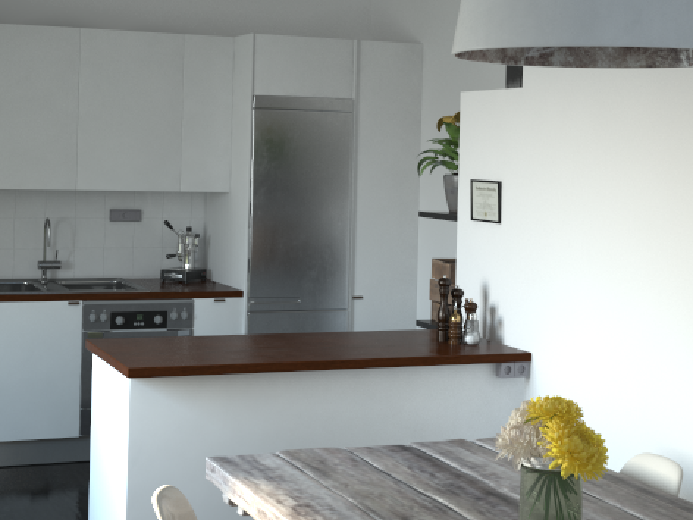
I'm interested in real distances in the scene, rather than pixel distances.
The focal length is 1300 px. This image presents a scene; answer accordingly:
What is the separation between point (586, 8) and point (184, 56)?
4.91 m

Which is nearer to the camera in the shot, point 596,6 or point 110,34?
point 596,6

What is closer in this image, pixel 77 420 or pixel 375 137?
pixel 77 420

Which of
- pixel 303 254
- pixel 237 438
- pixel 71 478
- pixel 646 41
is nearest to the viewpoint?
pixel 646 41

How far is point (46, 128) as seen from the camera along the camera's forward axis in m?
7.09

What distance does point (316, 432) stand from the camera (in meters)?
5.09

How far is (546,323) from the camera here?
527cm

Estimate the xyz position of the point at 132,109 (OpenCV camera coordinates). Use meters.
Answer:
(-1.21, -0.85, 7.28)

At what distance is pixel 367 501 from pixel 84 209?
4.53m

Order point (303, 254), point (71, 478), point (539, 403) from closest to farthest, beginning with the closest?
point (539, 403), point (71, 478), point (303, 254)

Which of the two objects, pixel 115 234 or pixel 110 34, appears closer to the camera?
pixel 110 34

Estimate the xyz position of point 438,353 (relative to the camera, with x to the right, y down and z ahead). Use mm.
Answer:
(366, 370, 5283)

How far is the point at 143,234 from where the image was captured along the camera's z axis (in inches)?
309

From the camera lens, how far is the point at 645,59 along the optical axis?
10.9 feet

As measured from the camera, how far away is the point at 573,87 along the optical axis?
506cm

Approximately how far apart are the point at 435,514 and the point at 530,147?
2.28 meters

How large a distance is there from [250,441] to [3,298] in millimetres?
2374

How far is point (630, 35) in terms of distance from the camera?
2.70 meters

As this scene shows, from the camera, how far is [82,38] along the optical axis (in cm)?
713

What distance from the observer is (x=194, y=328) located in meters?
7.24

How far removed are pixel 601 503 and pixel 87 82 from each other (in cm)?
444

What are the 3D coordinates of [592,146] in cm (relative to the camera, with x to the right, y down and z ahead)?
(93, -43, 495)

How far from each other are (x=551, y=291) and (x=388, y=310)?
254 cm
